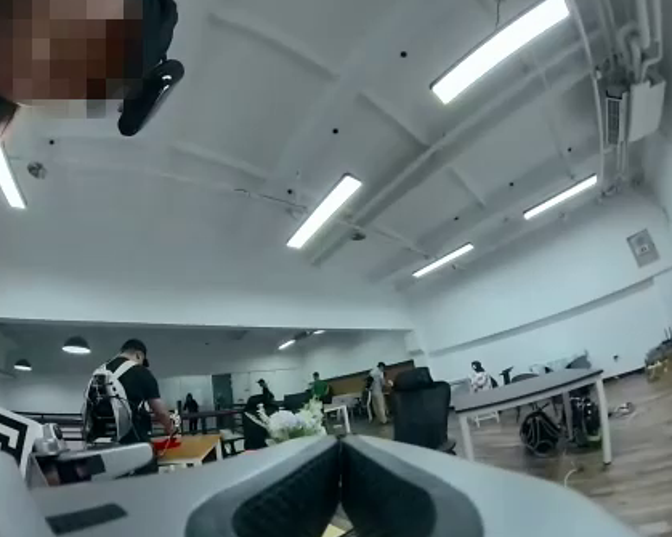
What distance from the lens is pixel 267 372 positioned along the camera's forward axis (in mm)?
5083

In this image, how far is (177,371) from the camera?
466.5cm

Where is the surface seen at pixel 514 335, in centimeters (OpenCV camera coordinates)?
(344.0, 116.6, 390.3)

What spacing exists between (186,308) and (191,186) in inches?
62.92

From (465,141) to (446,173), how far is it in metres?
0.688

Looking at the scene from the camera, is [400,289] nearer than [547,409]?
No

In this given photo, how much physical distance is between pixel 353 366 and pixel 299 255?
9.899 ft

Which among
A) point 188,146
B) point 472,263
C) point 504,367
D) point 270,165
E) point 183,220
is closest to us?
point 188,146

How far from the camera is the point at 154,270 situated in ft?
9.827

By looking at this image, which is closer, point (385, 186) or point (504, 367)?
point (385, 186)

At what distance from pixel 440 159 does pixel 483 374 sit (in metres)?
3.091

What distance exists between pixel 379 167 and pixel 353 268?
2451mm

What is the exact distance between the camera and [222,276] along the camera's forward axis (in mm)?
3521

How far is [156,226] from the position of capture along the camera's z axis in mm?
3222

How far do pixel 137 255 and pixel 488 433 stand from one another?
548.0cm

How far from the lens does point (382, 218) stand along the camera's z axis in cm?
389.7

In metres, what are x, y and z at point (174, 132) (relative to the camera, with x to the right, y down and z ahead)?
(-1.673, -1.500, 2.210)

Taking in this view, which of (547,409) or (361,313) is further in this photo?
(361,313)

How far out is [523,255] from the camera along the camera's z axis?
398.9cm

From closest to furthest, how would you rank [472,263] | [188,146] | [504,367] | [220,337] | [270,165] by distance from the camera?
[188,146] < [270,165] < [504,367] < [472,263] < [220,337]

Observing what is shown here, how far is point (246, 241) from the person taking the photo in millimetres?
3990

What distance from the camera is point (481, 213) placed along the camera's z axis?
12.019 ft

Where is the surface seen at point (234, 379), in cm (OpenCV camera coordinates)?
(-231.6, 242.7, 485.2)
